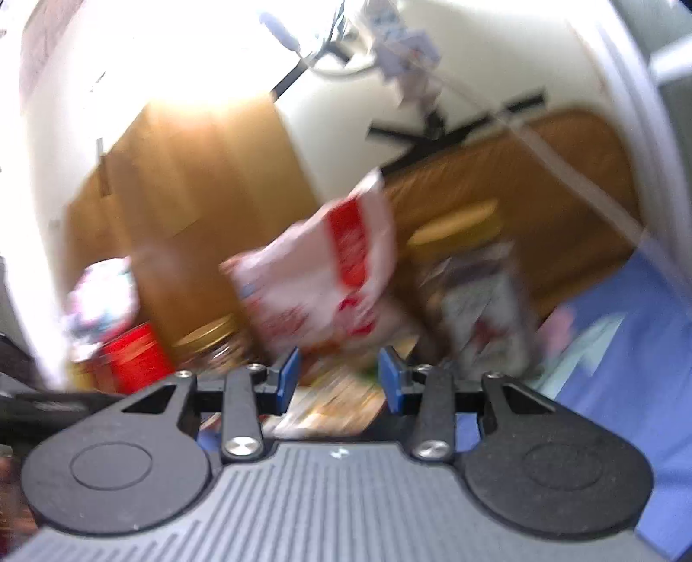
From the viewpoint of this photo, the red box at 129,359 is 46.1 cm away.
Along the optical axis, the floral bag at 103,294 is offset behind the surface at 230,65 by 8.2 cm.
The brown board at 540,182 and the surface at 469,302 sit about 17.1 cm from each other.
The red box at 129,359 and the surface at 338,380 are 40.8 cm apart.
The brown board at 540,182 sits 29.4 cm from the camera.
